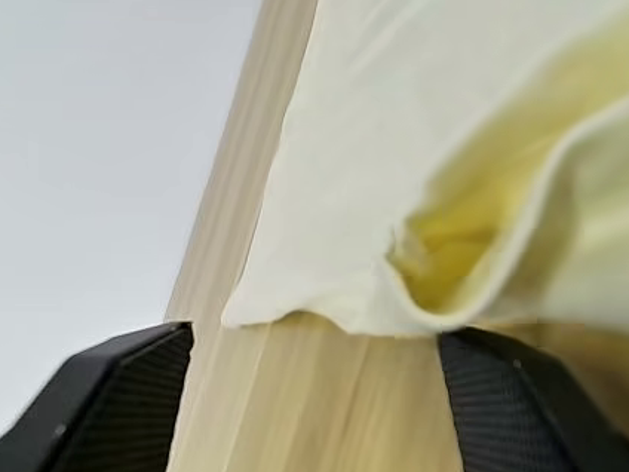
The camera is separated from the point at <522, 20> by 17.1 cm.
The image puts the point at <106, 429> at a depth of 6.1 cm.
The range from the camera to the point at <389, 126> is 22.4 cm.
